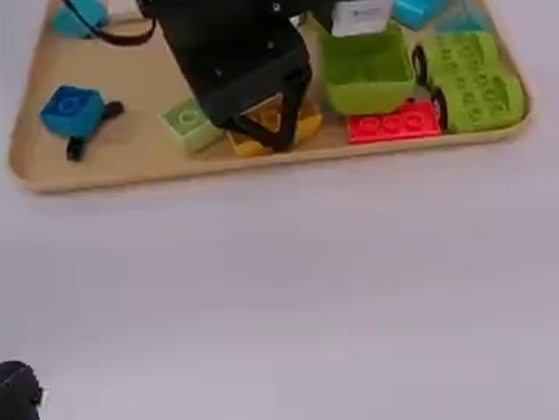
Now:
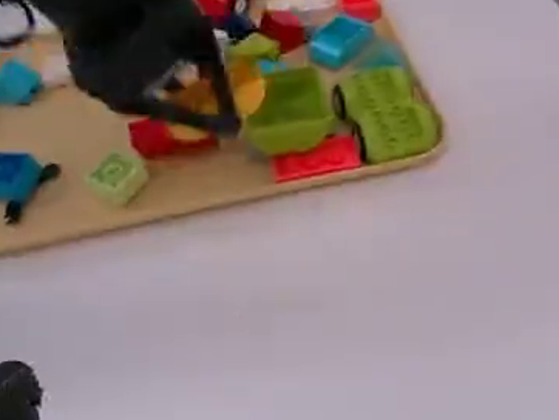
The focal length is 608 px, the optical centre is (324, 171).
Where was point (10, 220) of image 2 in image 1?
[71, 156]
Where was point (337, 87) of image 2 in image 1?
[418, 48]
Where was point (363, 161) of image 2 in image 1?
[444, 129]
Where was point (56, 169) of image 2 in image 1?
[120, 107]
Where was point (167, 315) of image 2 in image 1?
[231, 271]
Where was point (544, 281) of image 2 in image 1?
out of view
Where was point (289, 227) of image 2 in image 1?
[362, 191]
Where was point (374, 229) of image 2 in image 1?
[452, 201]
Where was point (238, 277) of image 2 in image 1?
[306, 238]
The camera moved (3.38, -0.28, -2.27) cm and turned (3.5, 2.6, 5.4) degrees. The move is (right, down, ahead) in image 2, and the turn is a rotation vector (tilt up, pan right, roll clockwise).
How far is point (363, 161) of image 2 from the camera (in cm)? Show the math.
In image 1: (444, 129)
Lens distortion: small
Corrected for the turn = (444, 129) rotated by (-3.5, -2.6, -5.4) degrees = (413, 157)
Parallax in x = 413 - 363 = 50 px
Pixels from centre = 413 - 324 = 89 px
Depth = (focal length · move right - pixels from centre · move ahead) / parallax = (608 · 3.38 - 89 · (-2.27)) / 50 = (2055.04 - (-202.03)) / 50 = 2257.07 / 50 = 45.1 cm
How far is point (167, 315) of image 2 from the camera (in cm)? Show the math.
In image 1: (231, 271)
Lens distortion: small
Corrected for the turn = (231, 271) rotated by (-3.5, -2.6, -5.4) degrees = (213, 320)
Parallax in x = 213 - 167 = 46 px
Pixels from centre = 213 - 324 = -111 px
Depth = (focal length · move right - pixels from centre · move ahead) / parallax = (608 · 3.38 - (-111) · (-2.27)) / 46 = (2055.04 - 251.97) / 46 = 1803.07 / 46 = 39.2 cm
